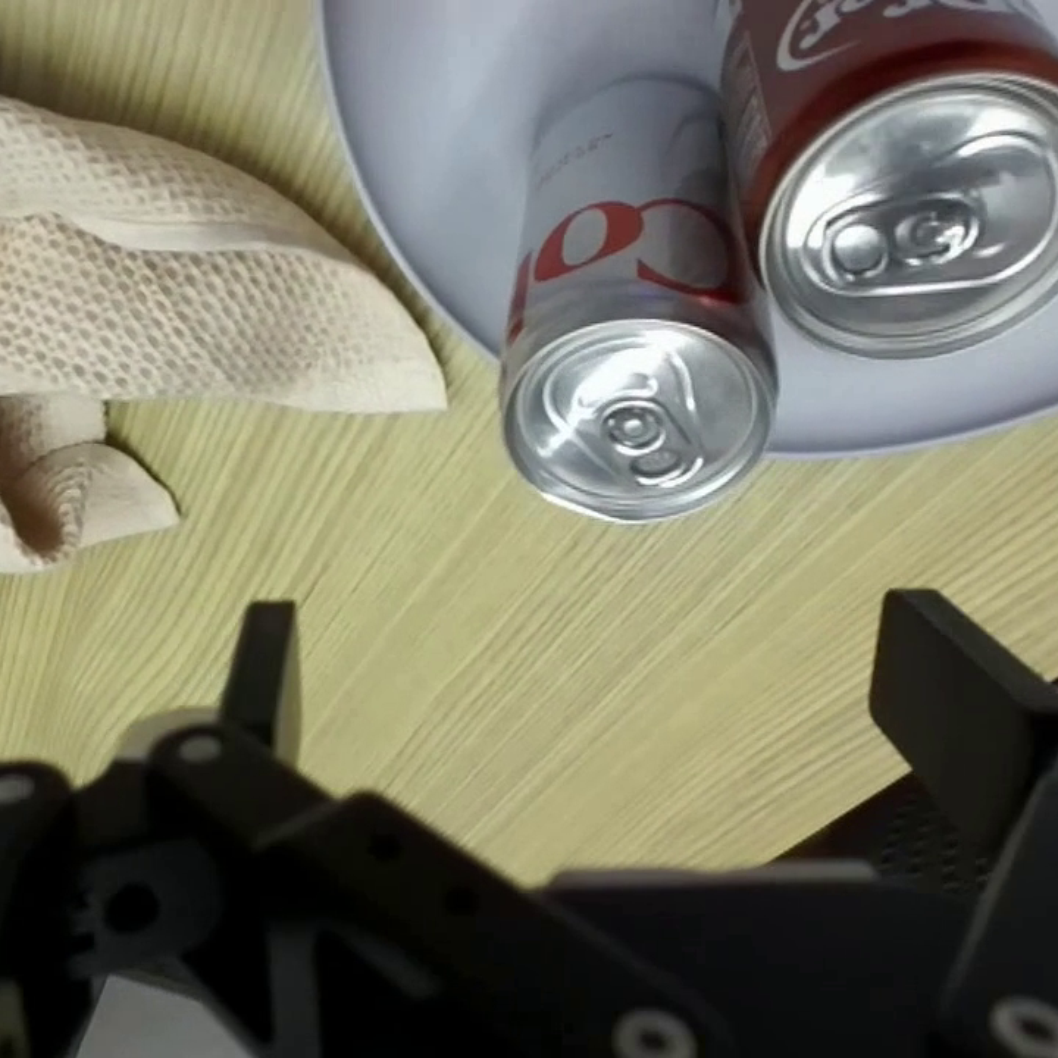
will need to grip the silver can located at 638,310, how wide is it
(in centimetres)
4.8 cm.
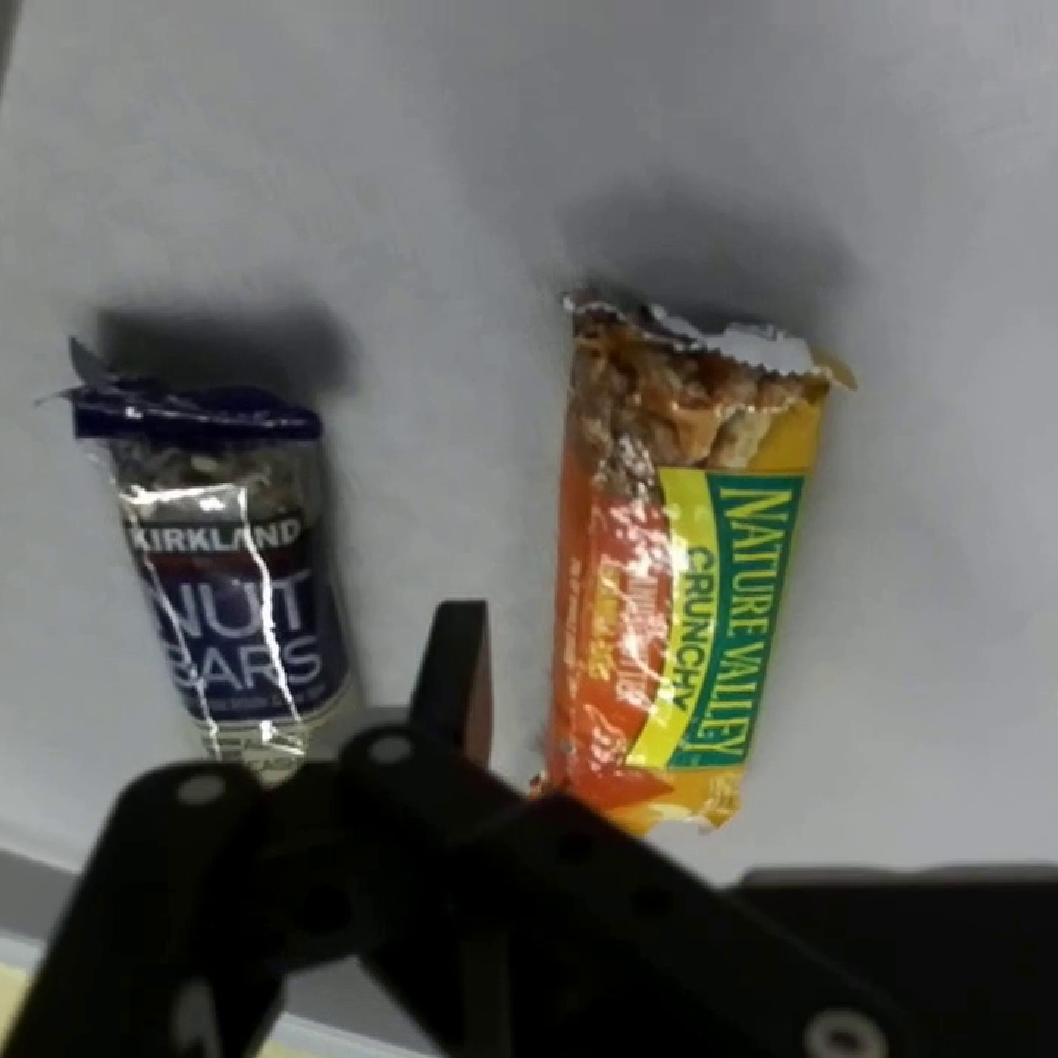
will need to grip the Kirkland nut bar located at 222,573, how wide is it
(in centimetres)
3.5 cm.
